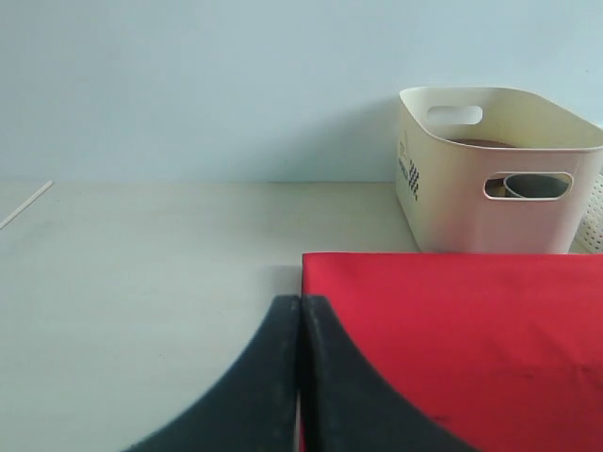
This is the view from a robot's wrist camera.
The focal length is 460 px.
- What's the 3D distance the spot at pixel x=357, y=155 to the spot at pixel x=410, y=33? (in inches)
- About 6.8 inches.
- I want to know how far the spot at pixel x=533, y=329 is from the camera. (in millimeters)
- About 375 millimeters.
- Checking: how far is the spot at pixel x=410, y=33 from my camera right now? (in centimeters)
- About 57.9 centimeters.
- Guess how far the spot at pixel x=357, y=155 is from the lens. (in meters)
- About 0.661 meters.
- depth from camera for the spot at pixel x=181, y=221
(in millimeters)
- About 577 millimeters.
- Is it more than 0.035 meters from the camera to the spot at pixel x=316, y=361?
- Yes.
